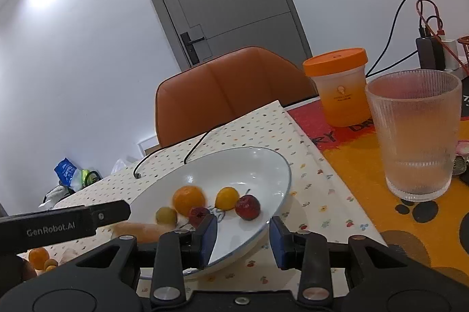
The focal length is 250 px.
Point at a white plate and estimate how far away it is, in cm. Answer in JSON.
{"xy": [262, 171], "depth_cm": 28.5}
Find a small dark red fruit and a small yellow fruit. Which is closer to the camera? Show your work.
Small dark red fruit: at (248, 209), depth ≈ 24.0 cm
Small yellow fruit: at (228, 197), depth ≈ 26.8 cm
Depths: 24.0 < 26.8
Closer to the camera: small dark red fruit
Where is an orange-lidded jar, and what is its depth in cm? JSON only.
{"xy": [337, 73], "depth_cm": 32.0}
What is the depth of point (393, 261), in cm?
6.9
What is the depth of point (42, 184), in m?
1.876
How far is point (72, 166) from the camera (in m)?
1.765
